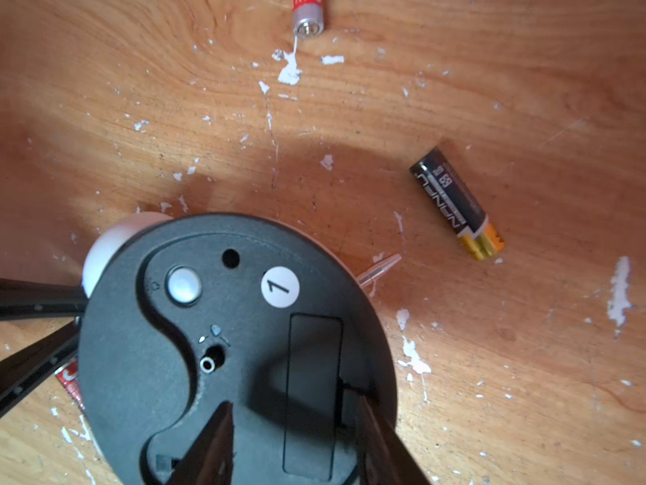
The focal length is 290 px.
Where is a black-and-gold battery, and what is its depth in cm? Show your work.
Pixel: (434, 173)
Edges: (423, 157), (493, 255)
Size in pixels = √((493 − 423)² + (255 − 157)²) = 120 px
Physical size ≈ 4.8 cm
Depth = focal length × physical size / size in pixels = 290 × 4.8 / 120 = 11.6 cm
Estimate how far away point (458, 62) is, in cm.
12.6
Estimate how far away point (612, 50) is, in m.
0.116
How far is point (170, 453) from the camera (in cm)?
10.9
